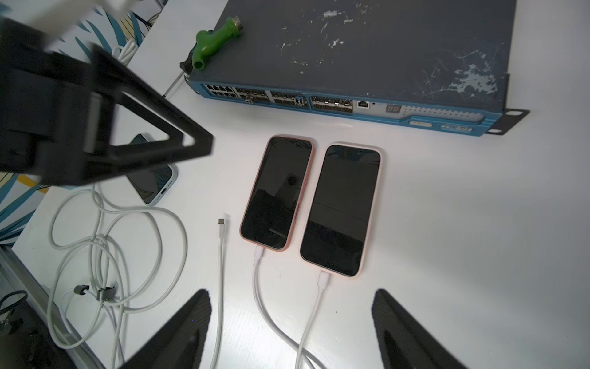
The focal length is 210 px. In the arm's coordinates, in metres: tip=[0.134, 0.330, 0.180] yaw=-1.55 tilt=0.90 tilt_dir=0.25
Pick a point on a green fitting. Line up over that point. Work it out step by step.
Green fitting: pixel (216, 41)
Spot straight below the gripper: (330, 285)
Gap right in the image ≈ -0.158 m
Gap up in the image ≈ 0.348 m
Image right, in the arm's axes = (cos(yaw), sin(yaw)) = (cos(-1.55), sin(-1.55)) = (0.021, -1.000)
Image up, in the arm's axes = (-sin(yaw), cos(yaw)) = (1.000, 0.021)
Move = gap right * image right + gap up * image up = -0.158 * (0.021, -1.000) + 0.348 * (1.000, 0.021) = (0.345, 0.165) m
New position = tip + move = (0.134, 0.330) + (0.345, 0.165) = (0.479, 0.495) m
Distance to move = sqrt(0.345^2 + 0.165^2) = 0.382 m
Lined up before moving (within 0.02 m)? 0.382 >= 0.02, so no
